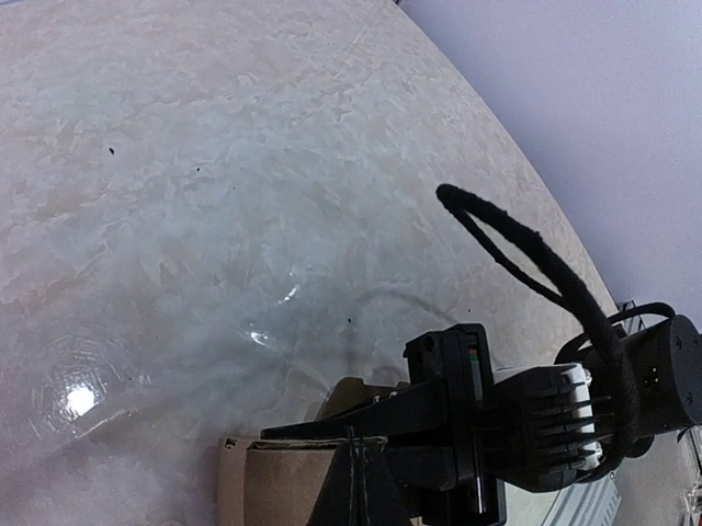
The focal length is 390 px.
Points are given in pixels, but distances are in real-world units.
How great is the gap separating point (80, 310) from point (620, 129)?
2.254ft

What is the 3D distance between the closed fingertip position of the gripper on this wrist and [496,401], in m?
0.050

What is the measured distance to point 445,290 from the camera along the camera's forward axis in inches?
13.06

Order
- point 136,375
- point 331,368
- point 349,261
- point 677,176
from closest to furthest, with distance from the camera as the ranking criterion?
point 136,375, point 331,368, point 349,261, point 677,176

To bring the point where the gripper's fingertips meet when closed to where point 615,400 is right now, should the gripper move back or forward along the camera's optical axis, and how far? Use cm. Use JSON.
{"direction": "back", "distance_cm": 1.9}

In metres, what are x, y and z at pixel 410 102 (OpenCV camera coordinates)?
(0.070, -0.195, 0.437)

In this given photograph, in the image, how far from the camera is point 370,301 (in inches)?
11.27

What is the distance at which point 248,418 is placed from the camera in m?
0.208

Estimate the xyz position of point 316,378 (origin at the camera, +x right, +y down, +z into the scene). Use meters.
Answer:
(-0.023, 0.074, 0.241)

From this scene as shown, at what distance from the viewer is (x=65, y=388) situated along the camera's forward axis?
162 mm

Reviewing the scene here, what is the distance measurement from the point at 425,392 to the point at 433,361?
0.018 m

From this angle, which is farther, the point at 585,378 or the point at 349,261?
the point at 349,261

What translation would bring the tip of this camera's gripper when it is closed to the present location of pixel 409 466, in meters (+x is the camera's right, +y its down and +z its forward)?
(0.022, 0.032, 0.049)

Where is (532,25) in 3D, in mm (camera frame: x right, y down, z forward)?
(297, -392, 506)

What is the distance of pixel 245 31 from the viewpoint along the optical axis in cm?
34.9

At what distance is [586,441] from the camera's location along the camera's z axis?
0.084 m

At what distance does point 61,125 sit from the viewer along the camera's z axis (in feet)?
0.700

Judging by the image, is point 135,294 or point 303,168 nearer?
point 135,294

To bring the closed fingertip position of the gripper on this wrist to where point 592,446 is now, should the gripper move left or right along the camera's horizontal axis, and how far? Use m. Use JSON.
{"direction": "right", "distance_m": 0.066}

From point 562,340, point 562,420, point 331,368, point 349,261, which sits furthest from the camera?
point 562,340

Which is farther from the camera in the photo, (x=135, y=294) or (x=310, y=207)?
(x=310, y=207)

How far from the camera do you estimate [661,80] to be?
0.397 m

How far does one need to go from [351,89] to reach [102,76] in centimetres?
25.2

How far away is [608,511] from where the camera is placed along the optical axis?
0.325 m

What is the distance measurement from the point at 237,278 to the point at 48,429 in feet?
0.492

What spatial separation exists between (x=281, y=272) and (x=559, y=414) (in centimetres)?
20.3

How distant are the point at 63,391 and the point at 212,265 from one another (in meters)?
0.122
